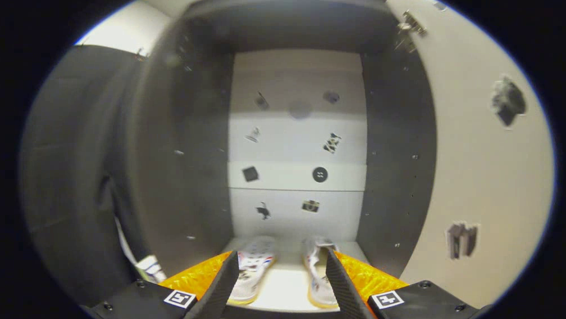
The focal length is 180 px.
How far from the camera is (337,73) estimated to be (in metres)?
0.439

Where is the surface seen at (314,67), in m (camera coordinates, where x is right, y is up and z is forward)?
(0.083, 0.293, 0.445)

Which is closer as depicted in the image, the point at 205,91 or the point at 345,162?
the point at 205,91

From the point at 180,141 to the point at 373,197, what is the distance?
15.83 inches

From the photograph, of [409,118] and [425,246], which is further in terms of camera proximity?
[409,118]

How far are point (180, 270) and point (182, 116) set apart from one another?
28.5 centimetres

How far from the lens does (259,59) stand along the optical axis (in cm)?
45.4

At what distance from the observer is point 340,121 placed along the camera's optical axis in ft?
1.445

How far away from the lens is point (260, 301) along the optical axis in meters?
0.206

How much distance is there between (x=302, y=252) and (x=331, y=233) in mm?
119

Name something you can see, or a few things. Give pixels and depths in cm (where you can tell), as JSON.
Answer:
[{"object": "dark cloth", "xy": [70, 185]}, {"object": "hinge", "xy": [410, 25]}, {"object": "door", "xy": [485, 185]}, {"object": "open shoe cabinet", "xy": [188, 158], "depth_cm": 28.1}]

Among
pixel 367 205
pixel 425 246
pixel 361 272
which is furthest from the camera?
pixel 367 205

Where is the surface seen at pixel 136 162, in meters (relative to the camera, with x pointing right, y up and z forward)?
(-0.174, 0.003, 0.169)

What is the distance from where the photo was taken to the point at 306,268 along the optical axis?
302 millimetres

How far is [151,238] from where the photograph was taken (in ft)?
0.566

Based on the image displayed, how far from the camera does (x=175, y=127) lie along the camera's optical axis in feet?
0.798

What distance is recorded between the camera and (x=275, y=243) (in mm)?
432

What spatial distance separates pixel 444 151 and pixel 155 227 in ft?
1.235
